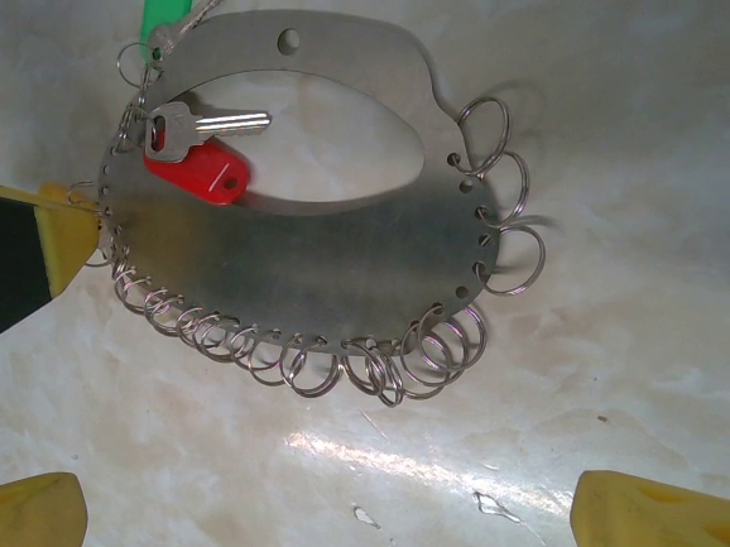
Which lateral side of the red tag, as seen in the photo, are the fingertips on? right
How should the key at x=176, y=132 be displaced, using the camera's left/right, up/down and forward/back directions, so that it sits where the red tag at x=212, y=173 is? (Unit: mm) right by 16, down by 19 and back by 5
